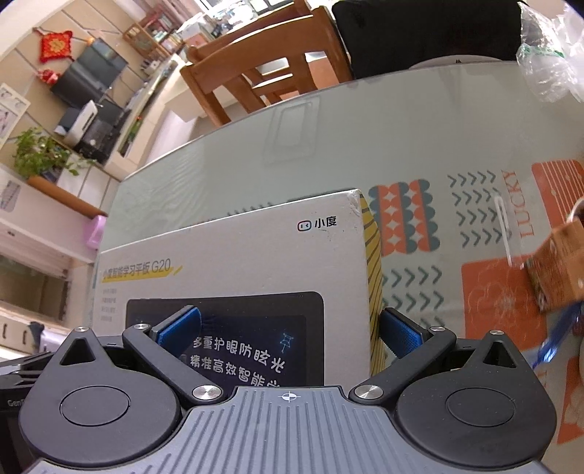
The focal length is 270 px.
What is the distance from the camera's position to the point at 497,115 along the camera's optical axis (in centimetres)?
27.0

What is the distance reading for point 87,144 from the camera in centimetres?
182.7

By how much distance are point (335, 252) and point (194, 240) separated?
0.267 feet

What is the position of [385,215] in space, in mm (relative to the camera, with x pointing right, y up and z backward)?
(114, 41, -305)

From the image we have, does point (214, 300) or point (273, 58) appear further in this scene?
point (273, 58)

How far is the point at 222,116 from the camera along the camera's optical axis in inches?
26.16

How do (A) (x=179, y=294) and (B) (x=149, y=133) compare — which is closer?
(A) (x=179, y=294)

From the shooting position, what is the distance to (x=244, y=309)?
0.408ft

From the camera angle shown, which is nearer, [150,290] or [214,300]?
[214,300]

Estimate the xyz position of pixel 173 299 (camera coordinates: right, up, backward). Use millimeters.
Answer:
(-66, -28, -145)

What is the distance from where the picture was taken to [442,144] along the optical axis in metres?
0.299

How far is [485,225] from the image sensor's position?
0.244 metres

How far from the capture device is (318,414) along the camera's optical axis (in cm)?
5.0

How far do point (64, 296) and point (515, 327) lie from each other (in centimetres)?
373.2

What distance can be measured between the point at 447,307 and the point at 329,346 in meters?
0.199

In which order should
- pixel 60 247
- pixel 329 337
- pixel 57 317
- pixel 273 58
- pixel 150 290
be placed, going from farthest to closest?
pixel 57 317 > pixel 60 247 > pixel 273 58 > pixel 150 290 > pixel 329 337

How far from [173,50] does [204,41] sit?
1334mm

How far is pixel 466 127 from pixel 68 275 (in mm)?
3783

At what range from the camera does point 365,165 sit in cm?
34.1

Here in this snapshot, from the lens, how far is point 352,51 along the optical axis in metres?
0.430

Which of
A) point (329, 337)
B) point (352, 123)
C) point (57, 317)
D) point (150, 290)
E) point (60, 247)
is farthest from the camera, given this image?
point (57, 317)

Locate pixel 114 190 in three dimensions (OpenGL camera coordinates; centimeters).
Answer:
(-163.2, 55.4, -214.6)

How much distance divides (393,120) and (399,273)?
227 millimetres
